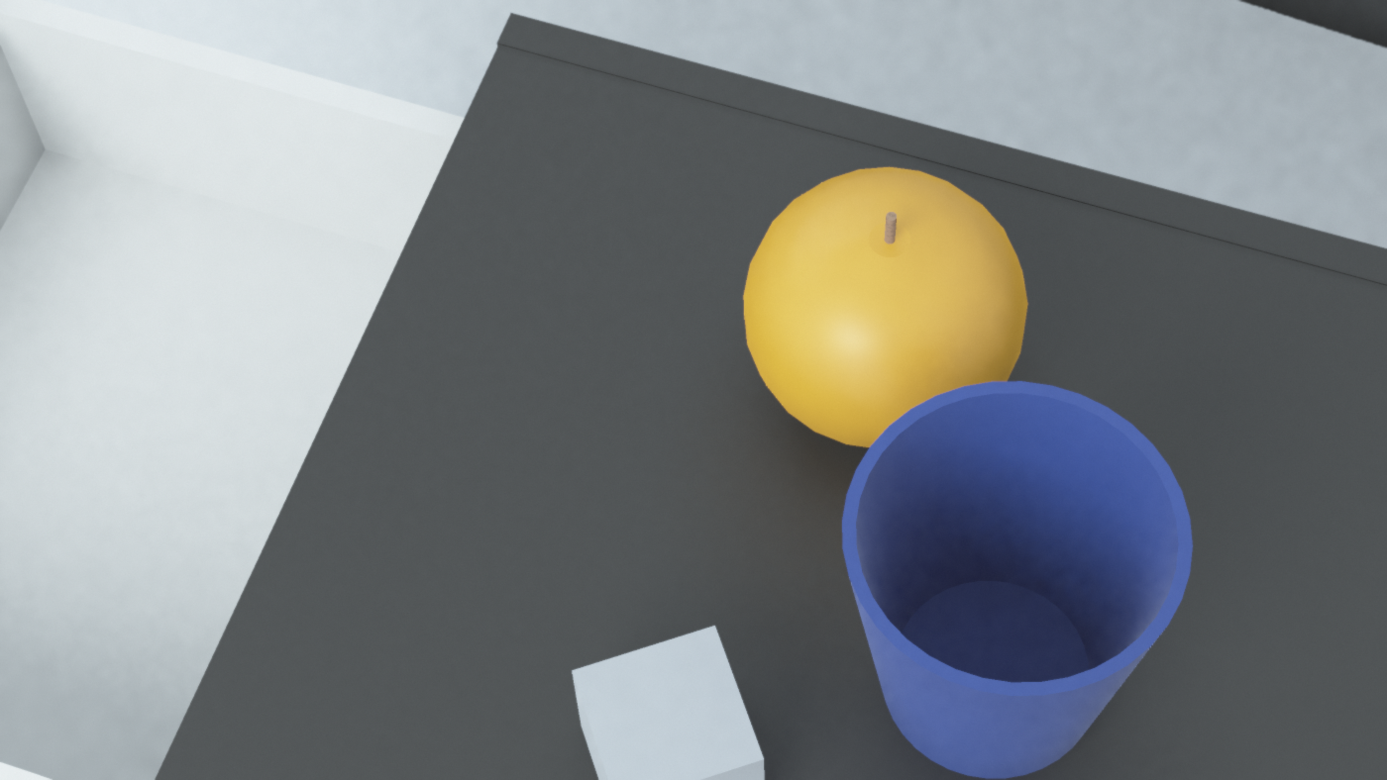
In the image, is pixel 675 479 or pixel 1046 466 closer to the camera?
pixel 1046 466

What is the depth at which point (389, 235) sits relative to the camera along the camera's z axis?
81.4 cm

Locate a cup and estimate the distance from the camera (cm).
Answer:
[1011,569], 64.0 cm

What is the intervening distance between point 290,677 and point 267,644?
0.42 inches

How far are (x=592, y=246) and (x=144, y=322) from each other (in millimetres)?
182

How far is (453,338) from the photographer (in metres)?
0.687

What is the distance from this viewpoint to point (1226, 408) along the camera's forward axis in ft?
2.201

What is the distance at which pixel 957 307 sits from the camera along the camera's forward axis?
2.035 feet

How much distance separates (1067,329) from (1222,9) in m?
0.495

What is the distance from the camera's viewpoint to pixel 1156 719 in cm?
63.1

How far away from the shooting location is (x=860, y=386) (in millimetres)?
623

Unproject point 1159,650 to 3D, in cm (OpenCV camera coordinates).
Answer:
(11.2, 6.3, 64.0)

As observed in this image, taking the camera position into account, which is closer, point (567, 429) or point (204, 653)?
point (567, 429)

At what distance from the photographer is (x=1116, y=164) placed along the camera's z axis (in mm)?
1101

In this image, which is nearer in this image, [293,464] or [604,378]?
[604,378]

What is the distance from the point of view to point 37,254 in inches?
32.47

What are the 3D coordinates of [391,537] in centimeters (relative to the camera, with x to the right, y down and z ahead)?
(-7.5, 3.7, 66.0)

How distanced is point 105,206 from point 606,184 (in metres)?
0.203
